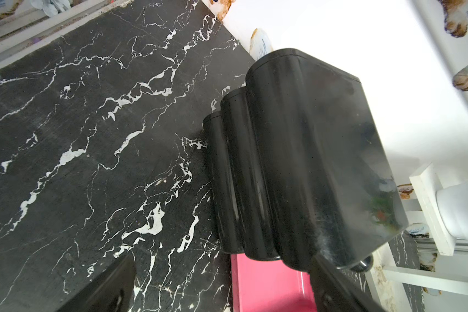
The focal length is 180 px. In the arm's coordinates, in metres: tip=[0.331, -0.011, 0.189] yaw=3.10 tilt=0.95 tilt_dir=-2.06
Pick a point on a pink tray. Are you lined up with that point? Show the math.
Pink tray: at (273, 299)
Going straight down, the gripper lands at: (152, 247)
Error right in the image ≈ 0.198 m
Error up in the image ≈ -0.080 m
Image right, in the arm's axes = (cos(yaw), sin(yaw)) = (cos(3.10), sin(3.10)) = (-0.999, 0.042)
Image up, in the arm's axes = (-sin(yaw), cos(yaw)) = (-0.042, -0.999)
Move = error right · image right + error up · image up = 0.198 · (-0.999, 0.042) + (-0.080) · (-0.042, -0.999) = (-0.194, 0.088) m
Target = tip + move = (0.331, -0.011) + (-0.194, 0.088) = (0.137, 0.077) m
Distance to move = √((-0.194)² + 0.088²) = 0.213 m
Lined up (within 0.02 m)? 0.213 ≥ 0.02, so no
